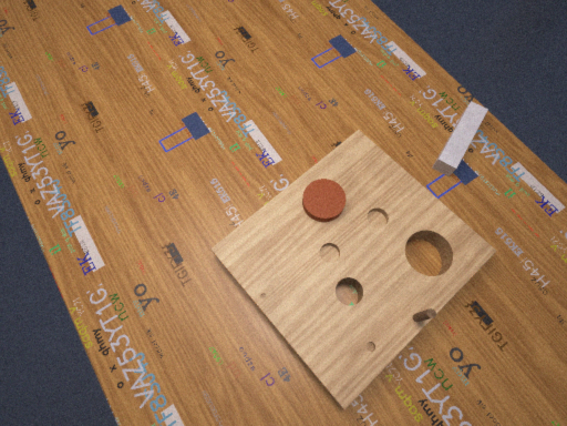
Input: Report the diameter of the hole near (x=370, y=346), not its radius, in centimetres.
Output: about 0.8 cm
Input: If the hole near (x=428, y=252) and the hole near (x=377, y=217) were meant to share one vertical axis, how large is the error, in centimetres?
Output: about 5.9 cm
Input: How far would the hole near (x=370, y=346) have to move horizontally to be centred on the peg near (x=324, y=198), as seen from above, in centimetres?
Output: about 14.4 cm
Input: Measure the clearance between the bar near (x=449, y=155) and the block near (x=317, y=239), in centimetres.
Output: about 4.3 cm
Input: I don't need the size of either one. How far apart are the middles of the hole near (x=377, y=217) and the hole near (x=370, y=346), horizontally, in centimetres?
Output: about 12.4 cm
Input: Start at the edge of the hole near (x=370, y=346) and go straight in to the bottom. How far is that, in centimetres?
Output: about 0.7 cm
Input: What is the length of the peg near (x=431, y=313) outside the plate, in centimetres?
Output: about 3.7 cm
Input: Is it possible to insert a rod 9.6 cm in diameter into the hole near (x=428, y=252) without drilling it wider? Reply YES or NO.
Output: NO
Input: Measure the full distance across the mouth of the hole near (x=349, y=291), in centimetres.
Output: about 2.6 cm
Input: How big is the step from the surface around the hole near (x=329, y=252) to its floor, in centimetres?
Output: about 1.0 cm
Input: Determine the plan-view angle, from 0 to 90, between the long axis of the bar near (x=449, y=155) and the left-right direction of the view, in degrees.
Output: about 57°
